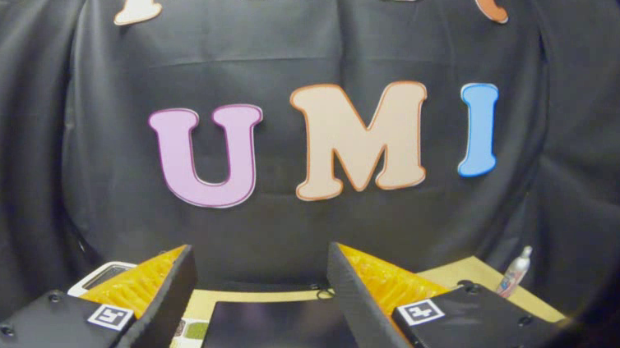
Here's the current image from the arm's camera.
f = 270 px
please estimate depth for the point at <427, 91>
approximately 61.8 centimetres
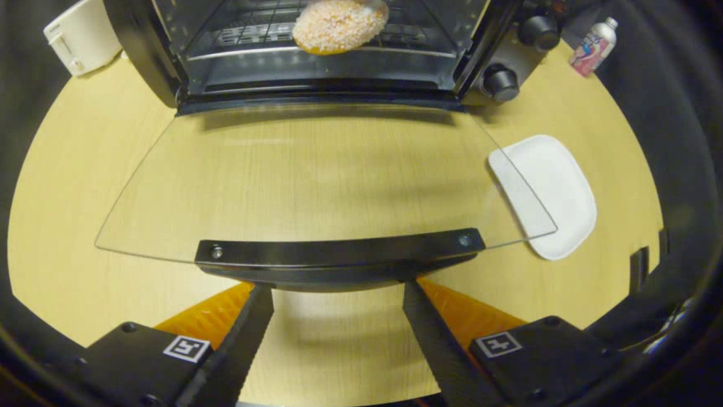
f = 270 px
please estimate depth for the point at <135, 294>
approximately 16.7 centimetres
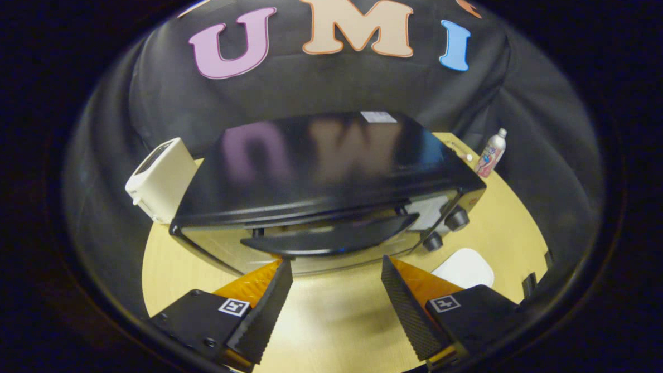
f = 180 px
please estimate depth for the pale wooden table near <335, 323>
approximately 19.8 centimetres
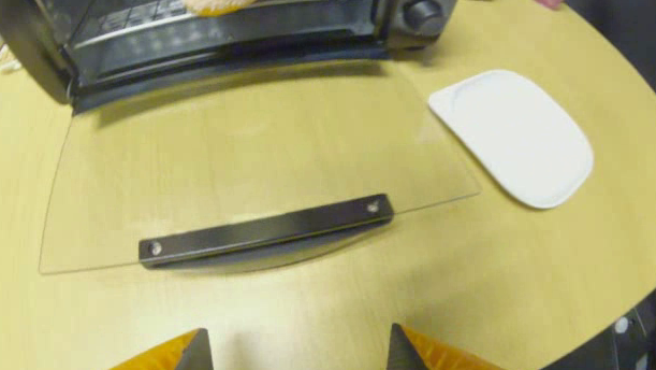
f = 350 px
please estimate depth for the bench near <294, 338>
approximately 18.0 centimetres
